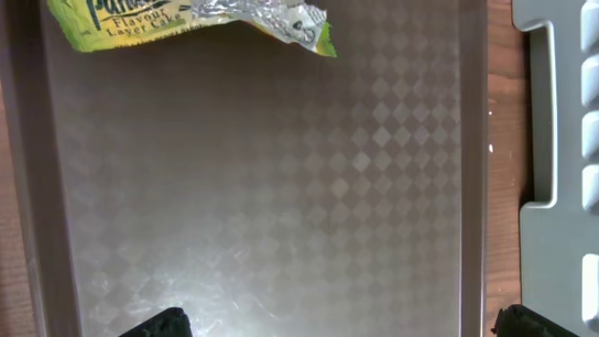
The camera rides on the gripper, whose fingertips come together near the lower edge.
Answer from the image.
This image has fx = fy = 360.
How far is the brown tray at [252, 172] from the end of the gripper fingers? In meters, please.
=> 0.16 metres.
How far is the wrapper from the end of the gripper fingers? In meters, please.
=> 0.20 metres.
